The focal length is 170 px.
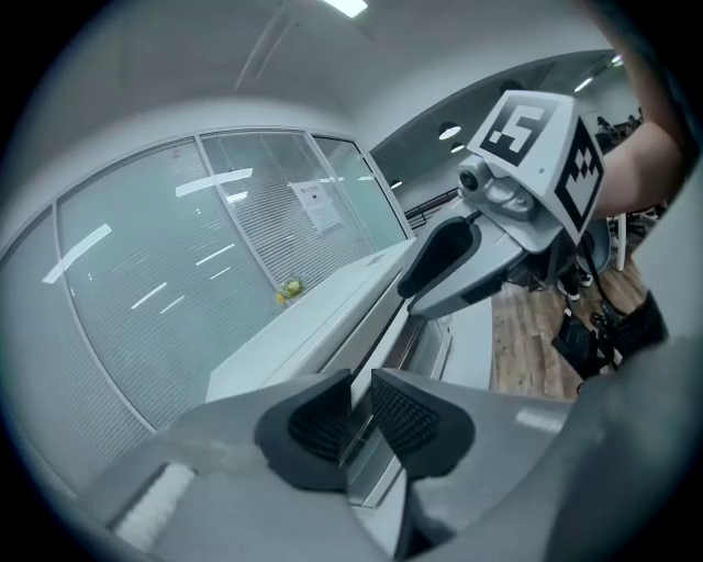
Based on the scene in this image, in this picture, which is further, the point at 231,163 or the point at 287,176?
the point at 287,176

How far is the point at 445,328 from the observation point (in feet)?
1.121

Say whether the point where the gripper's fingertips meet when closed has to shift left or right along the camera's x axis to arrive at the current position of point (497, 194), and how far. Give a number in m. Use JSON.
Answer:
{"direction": "right", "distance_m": 0.090}

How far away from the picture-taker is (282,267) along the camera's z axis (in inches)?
40.01

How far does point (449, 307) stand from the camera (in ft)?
0.385

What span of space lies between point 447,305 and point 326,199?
4.963 feet

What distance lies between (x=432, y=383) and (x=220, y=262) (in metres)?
1.067

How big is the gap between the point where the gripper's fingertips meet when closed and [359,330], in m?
0.051

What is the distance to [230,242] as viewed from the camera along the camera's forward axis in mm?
817

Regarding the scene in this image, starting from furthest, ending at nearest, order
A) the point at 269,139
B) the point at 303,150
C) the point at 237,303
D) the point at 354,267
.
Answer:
1. the point at 303,150
2. the point at 269,139
3. the point at 237,303
4. the point at 354,267

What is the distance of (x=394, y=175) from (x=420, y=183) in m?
0.881

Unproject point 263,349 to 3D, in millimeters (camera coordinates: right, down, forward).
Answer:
(-120, 84, 191)

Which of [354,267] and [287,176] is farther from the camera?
[287,176]

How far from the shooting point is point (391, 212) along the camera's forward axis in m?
2.221

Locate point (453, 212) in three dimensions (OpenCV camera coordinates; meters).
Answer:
(0.089, -0.067, 0.133)

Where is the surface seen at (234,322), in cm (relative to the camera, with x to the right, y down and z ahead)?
(-66.1, 20.5, 77.5)

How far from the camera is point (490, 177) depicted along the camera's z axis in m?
0.090

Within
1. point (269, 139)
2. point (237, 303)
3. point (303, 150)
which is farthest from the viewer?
point (303, 150)

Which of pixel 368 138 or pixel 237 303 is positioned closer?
pixel 237 303

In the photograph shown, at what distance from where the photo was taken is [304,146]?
129.2 centimetres

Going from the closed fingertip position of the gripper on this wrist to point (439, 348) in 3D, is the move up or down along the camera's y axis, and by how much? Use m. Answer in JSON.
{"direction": "down", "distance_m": 0.082}

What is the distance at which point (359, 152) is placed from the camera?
6.448ft

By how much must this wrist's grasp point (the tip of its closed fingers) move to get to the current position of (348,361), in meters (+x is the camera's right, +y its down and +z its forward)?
(-0.015, 0.020, 0.039)

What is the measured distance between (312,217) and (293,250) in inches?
13.42

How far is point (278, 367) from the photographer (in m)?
0.137

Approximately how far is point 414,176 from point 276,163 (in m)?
5.076

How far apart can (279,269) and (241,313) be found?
13.94 inches
